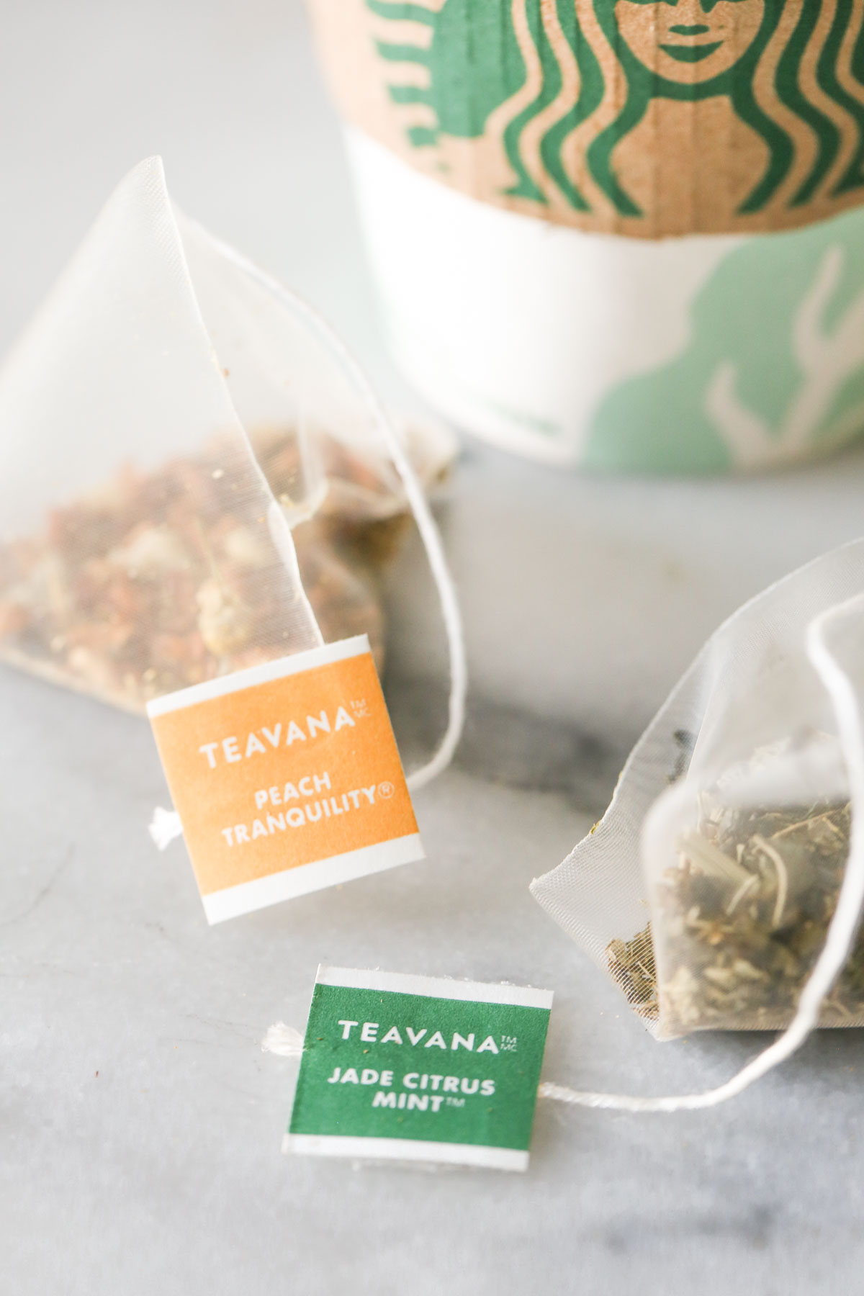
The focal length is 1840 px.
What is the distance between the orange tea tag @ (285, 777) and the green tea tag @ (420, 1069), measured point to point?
0.034 metres
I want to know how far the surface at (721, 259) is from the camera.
0.219 metres
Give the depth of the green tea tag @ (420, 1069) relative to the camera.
0.190 metres
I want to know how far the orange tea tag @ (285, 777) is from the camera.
0.197 metres
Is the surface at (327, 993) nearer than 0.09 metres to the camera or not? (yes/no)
No
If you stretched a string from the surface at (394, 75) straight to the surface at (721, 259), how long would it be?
0.044 metres
